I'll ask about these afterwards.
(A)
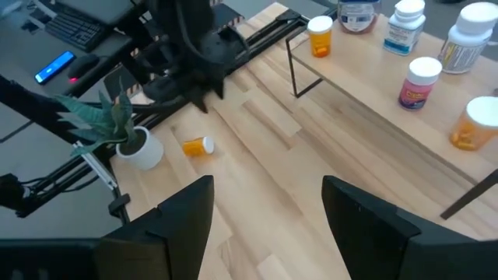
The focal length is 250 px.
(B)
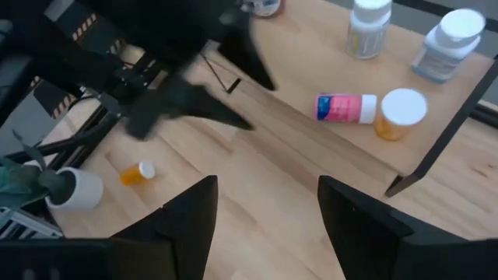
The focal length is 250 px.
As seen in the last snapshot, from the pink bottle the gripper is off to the left.
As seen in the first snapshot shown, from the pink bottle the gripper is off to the left.
